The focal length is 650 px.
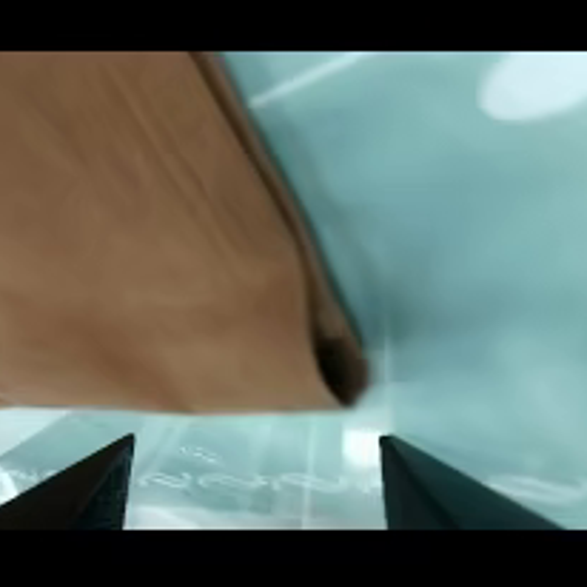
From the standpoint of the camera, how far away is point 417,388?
0.191 m

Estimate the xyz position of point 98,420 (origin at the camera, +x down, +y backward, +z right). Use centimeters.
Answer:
(5.6, -28.0, -8.6)

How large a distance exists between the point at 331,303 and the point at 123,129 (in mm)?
69

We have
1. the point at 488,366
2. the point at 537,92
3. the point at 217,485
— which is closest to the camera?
the point at 537,92

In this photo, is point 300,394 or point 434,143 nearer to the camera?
point 434,143

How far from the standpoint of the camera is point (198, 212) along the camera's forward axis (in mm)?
169

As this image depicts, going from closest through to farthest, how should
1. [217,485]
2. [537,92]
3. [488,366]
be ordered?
1. [537,92]
2. [488,366]
3. [217,485]

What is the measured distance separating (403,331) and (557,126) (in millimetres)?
68

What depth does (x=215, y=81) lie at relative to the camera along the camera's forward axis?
5.66 inches

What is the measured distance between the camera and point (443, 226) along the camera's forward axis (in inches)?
5.93

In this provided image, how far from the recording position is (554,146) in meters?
0.130

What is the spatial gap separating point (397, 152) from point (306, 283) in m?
0.045

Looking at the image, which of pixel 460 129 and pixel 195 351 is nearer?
pixel 460 129

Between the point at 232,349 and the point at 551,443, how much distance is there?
0.313ft

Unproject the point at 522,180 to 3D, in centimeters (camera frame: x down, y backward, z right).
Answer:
(-2.3, -13.7, 4.6)

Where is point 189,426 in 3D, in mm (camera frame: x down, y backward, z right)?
(53, -255, -41)

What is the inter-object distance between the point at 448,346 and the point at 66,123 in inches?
4.50

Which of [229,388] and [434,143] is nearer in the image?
[434,143]

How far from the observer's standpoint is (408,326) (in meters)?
0.175

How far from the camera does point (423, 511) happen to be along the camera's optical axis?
161 millimetres

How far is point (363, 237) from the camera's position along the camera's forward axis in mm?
160

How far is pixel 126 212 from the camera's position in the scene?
17.8 centimetres
